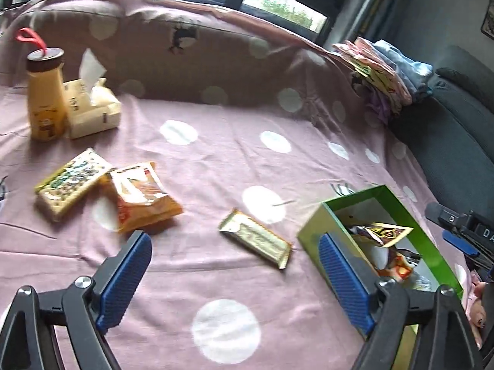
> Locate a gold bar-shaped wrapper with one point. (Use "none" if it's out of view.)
<256, 238>
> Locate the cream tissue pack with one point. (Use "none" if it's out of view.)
<94, 108>
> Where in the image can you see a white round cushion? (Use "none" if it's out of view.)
none
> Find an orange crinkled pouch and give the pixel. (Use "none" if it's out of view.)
<143, 197>
